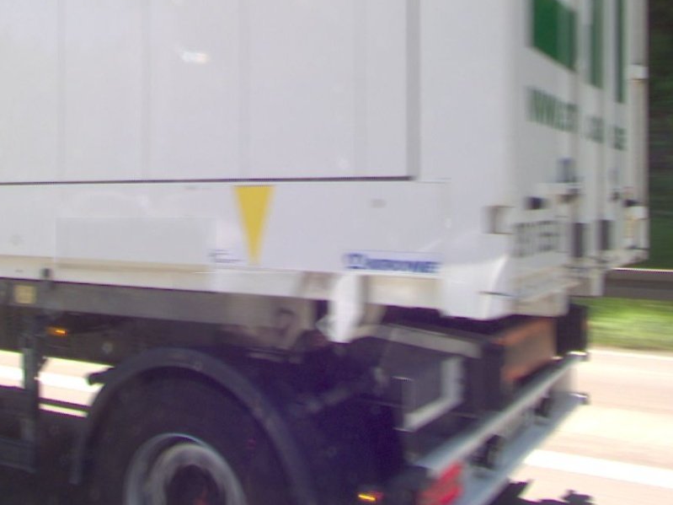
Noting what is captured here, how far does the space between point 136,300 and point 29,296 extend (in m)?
1.24

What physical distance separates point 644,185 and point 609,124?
0.16 meters

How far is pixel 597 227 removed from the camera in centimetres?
211

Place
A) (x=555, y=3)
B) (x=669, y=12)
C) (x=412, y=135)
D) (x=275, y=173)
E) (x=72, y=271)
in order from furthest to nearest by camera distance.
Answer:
1. (x=72, y=271)
2. (x=275, y=173)
3. (x=412, y=135)
4. (x=555, y=3)
5. (x=669, y=12)

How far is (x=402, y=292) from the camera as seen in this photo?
7.69 feet

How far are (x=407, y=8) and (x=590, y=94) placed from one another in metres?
0.56

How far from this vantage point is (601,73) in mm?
2086

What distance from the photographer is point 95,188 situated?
2853 mm

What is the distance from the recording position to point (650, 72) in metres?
2.03

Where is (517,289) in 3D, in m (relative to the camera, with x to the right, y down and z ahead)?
(0.47, 0.09, 2.21)

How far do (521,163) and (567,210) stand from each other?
0.16m

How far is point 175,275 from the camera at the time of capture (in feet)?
9.03

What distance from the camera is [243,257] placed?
8.46 feet

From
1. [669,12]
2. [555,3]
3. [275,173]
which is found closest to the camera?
[669,12]

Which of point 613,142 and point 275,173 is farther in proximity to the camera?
point 275,173

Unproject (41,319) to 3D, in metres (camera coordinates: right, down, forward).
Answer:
(-1.38, 0.30, 3.82)

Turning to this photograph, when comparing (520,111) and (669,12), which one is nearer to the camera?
(669,12)

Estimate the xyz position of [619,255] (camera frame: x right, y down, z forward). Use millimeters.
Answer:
(690, 2, 2094)

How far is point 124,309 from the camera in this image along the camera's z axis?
288 centimetres

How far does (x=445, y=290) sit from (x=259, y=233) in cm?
62

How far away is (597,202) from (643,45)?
1.25 ft

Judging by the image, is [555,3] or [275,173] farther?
[275,173]

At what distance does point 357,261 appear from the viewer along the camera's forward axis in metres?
2.40
